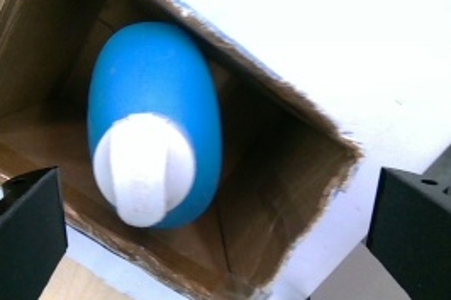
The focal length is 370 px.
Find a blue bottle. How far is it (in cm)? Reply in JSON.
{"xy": [153, 127], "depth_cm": 11.1}
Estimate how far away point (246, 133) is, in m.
0.303
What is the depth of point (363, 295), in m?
1.061
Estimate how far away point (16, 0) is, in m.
0.139
